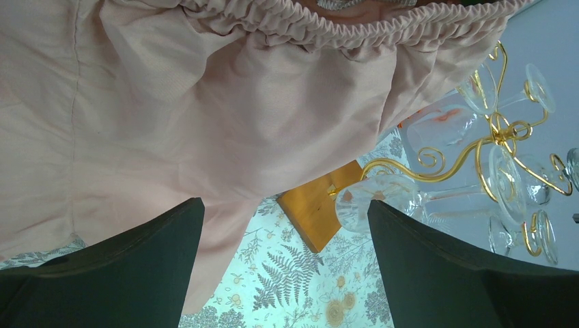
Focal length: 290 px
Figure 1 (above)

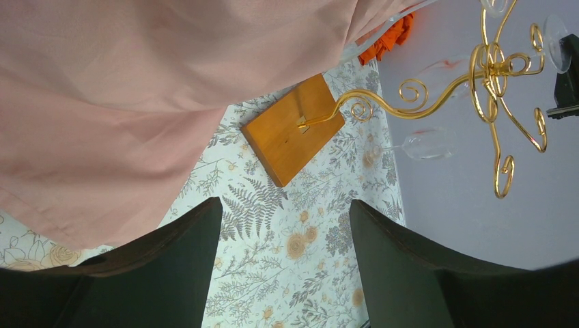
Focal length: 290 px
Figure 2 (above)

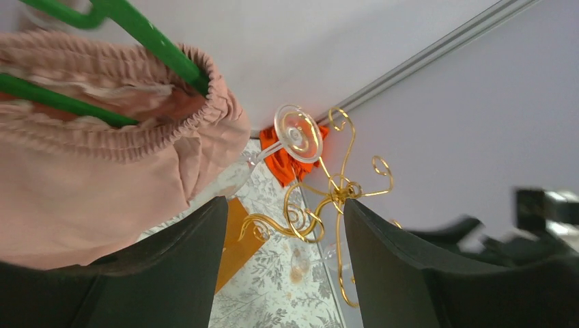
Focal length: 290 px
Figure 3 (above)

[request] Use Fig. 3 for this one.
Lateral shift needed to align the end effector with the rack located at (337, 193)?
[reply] 6.0 cm right
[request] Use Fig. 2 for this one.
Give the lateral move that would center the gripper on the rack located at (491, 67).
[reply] 20.5 cm right
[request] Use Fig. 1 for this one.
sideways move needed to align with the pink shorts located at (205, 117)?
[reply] 6.2 cm left
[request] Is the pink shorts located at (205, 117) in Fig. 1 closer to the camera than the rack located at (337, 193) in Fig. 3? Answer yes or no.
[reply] yes
